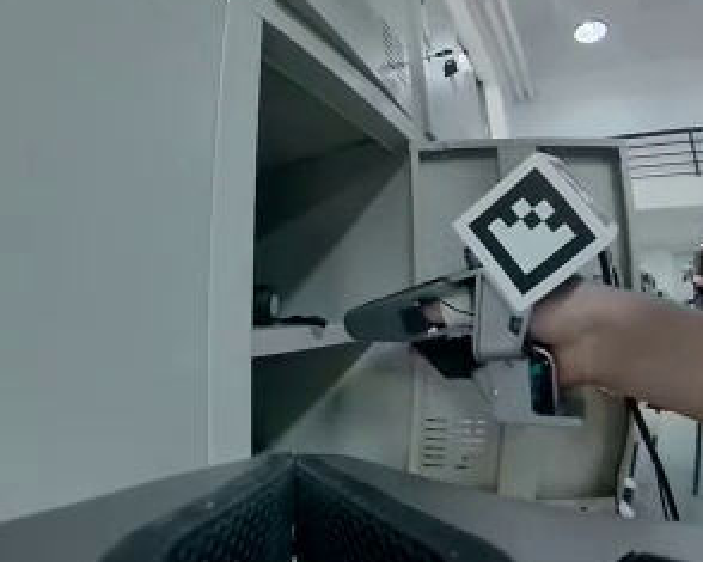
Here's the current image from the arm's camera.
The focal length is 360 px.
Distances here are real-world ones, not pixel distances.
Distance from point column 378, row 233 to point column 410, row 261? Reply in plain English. The segment joining point column 410, row 261 and point column 378, row 233 has a length of 5.6 centimetres.
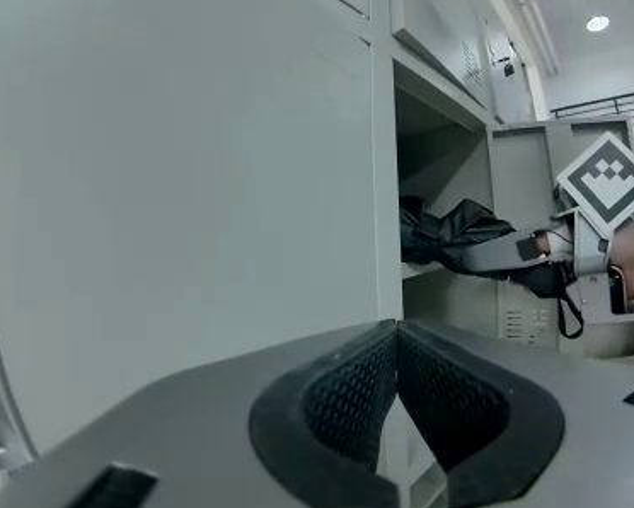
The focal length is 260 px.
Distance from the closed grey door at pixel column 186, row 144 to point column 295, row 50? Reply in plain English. The segment joining point column 295, row 50 and the closed grey door at pixel column 186, row 144 has a length of 9.3 centimetres.
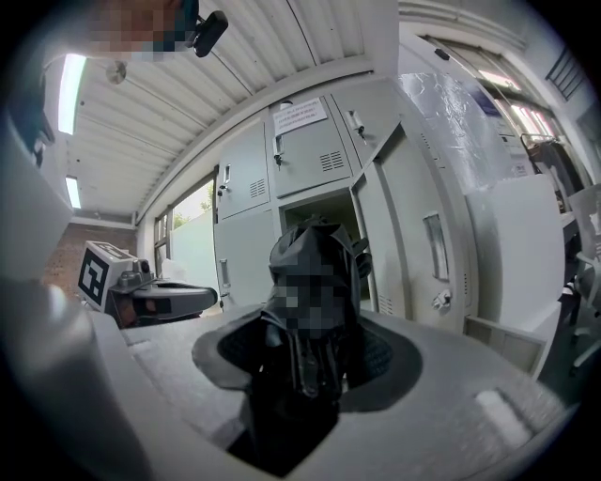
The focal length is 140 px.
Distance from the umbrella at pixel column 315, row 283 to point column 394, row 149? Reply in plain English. The segment joining point column 394, row 149 and the umbrella at pixel column 315, row 283 has a length of 26.7 centimetres.
